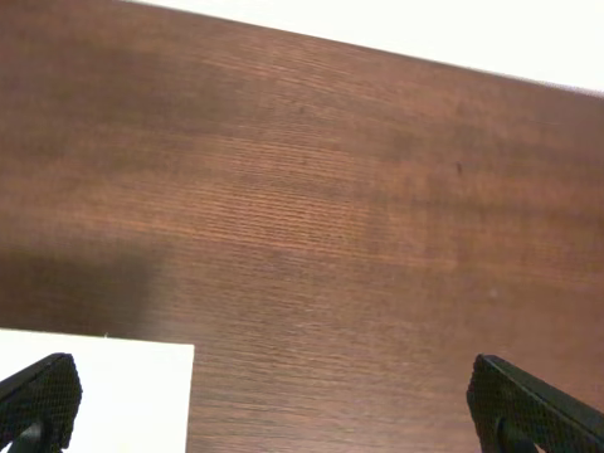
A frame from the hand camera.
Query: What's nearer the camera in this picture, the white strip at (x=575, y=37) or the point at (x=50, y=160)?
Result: point at (x=50, y=160)
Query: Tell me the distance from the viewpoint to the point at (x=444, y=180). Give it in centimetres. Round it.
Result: 28
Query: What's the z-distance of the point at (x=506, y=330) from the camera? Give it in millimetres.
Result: 263
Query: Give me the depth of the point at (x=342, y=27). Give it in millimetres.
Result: 267
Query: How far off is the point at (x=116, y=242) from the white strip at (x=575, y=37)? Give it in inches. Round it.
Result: 12
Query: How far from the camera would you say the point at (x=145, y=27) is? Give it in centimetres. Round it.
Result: 25
